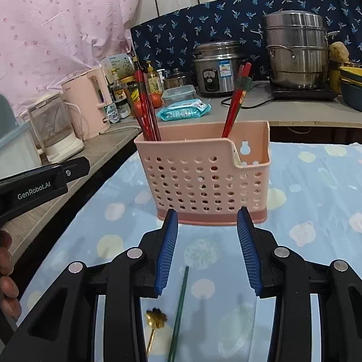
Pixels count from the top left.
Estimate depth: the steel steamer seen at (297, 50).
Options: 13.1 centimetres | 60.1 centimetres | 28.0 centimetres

60.1 centimetres

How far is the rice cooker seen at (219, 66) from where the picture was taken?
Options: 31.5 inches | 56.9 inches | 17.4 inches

31.5 inches

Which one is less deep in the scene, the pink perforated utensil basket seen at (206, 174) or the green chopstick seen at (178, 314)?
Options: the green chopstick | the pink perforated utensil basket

the green chopstick

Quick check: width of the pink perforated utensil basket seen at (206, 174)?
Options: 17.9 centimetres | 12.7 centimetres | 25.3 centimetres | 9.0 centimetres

17.9 centimetres

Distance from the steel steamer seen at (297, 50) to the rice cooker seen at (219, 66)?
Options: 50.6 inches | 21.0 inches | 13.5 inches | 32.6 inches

13.5 inches

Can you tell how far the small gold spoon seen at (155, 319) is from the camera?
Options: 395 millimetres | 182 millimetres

182 millimetres

